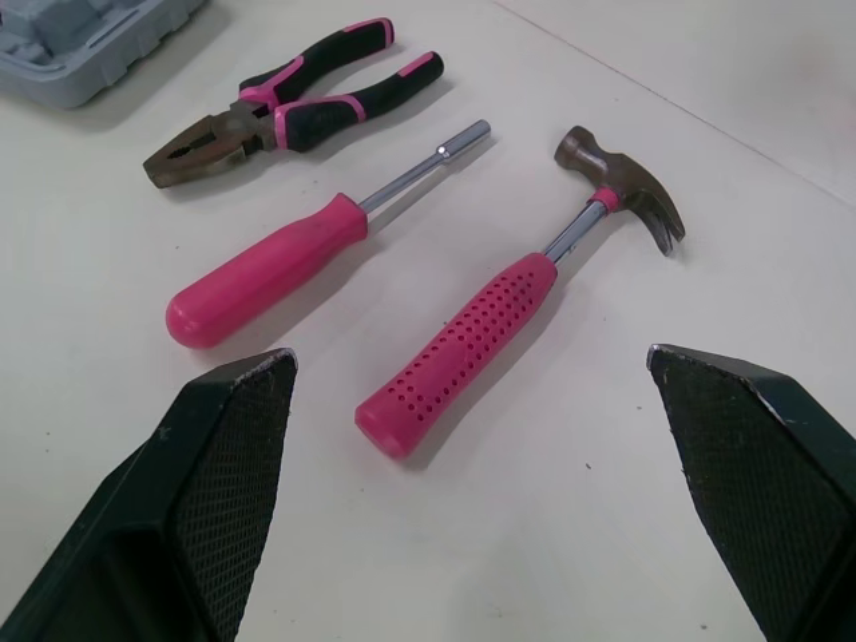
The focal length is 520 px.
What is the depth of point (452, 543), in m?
0.167
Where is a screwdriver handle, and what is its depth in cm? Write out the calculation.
Pixel: (399, 413)
Edges: (441, 330), (481, 370)
Span in the image = √((481 - 441)² + (370 - 330)²) = 57 px
Real span ≈ 2.0 cm
Depth = focal length × real span / span in the image = 520 × 2.0 / 57 = 18.2 cm
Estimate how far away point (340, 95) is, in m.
0.248
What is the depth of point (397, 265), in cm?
21.6
